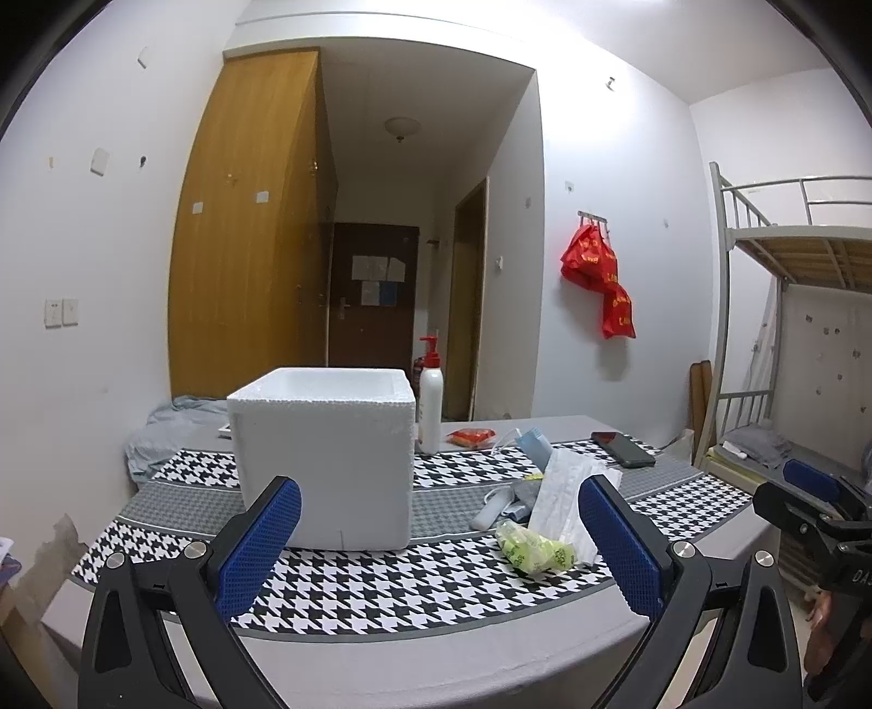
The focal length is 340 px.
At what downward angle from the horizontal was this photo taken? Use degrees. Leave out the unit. 7
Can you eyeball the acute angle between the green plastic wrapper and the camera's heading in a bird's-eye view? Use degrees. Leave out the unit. 45
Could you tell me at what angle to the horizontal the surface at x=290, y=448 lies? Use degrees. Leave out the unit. 89
